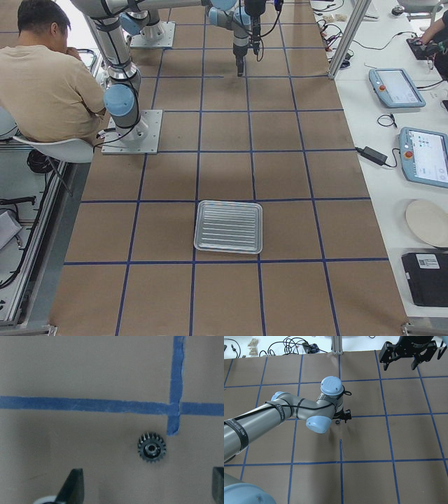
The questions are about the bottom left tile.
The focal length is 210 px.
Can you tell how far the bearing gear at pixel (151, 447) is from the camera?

about 167 mm

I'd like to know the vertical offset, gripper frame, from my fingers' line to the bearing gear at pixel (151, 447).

16 mm up

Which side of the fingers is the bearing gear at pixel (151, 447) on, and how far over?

5 mm right

